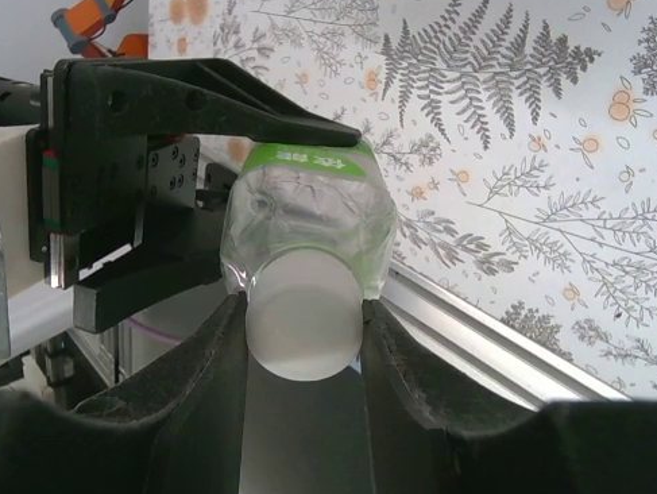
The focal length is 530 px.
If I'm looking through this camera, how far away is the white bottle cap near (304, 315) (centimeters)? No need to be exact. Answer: Roughly 15 cm.
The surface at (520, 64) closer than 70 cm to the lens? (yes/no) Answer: Yes
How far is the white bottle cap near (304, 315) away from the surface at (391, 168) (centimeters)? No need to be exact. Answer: roughly 30 cm
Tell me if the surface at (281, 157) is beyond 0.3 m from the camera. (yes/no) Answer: No
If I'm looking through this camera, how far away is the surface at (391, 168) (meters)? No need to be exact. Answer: Estimated at 0.43 m.
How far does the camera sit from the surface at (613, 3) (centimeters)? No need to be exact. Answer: The surface at (613, 3) sits about 29 cm away.
